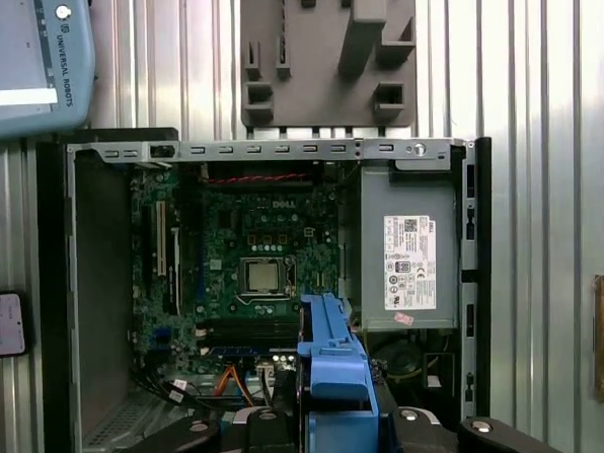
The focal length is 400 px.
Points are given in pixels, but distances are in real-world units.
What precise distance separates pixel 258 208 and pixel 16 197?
30.0 centimetres

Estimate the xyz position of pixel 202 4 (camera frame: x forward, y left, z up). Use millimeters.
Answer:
(482, 120, 267)

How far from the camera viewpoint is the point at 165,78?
0.482 metres

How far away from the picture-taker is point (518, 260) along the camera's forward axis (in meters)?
0.486

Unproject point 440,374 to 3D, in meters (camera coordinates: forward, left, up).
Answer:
(0.335, -0.116, -0.125)

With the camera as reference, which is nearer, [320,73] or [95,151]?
[95,151]

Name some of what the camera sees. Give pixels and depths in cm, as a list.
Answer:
- blue pendant (32, 53): 45.2 cm

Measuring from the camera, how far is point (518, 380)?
48.9cm

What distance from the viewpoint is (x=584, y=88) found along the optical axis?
1.580 feet

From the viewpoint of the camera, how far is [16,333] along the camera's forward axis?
47.9 centimetres

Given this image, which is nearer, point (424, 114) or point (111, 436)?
point (111, 436)

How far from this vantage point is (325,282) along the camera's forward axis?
471 mm

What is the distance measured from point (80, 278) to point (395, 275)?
0.856 ft

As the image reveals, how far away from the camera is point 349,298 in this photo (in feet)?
1.421

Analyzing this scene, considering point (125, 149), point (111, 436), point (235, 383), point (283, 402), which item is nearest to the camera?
point (283, 402)

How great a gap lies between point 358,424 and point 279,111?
405mm

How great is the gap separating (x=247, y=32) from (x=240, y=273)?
0.283 meters

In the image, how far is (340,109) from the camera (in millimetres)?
477
